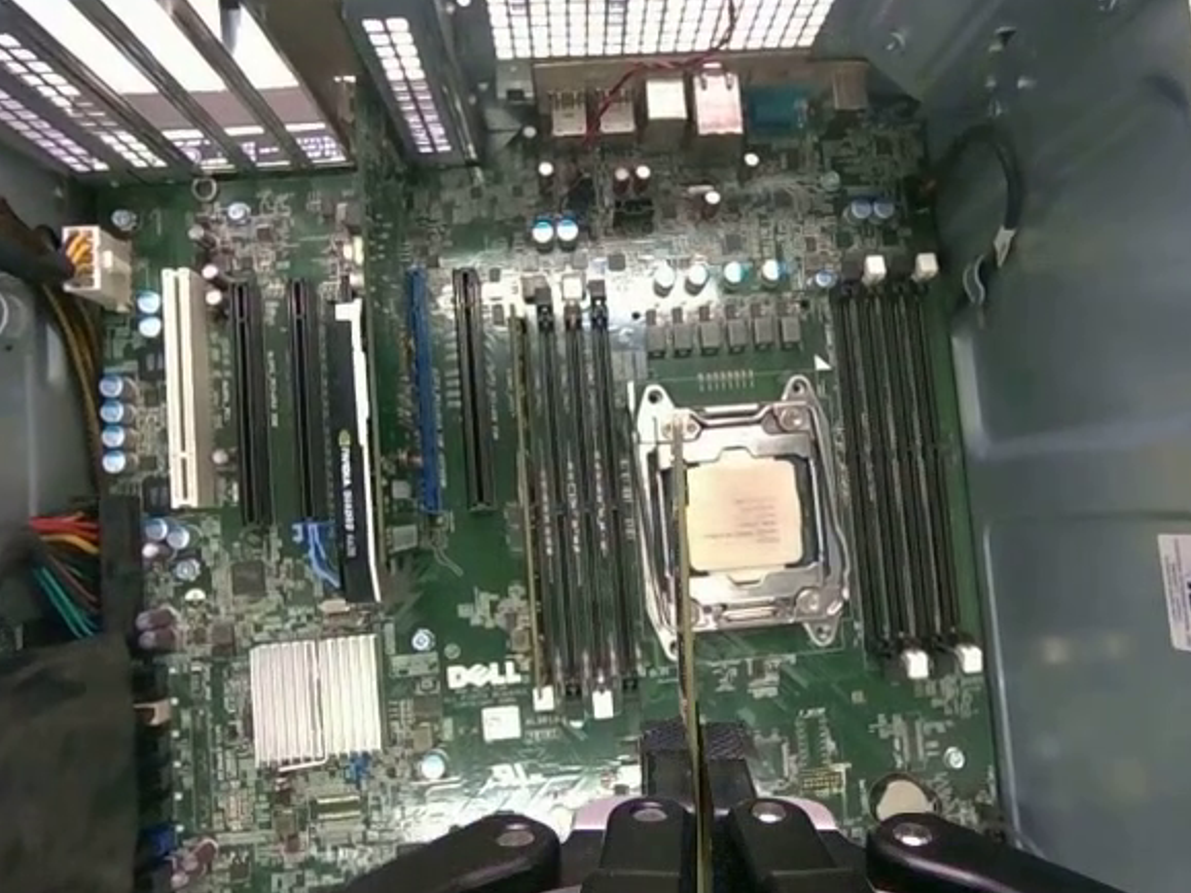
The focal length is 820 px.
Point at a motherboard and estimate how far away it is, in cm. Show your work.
Location: (420, 404)
Edges: (143, 539), (957, 435)
Apparent span = sqrt((957 - 143)^2 + (539 - 435)^2) = 821 px
Physical span ≈ 30.6 cm
Depth = focal length * physical span / apparent span = 820 * 30.6 / 821 = 30.6 cm
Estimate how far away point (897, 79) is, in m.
0.276
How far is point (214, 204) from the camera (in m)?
0.307
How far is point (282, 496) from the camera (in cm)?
29.9
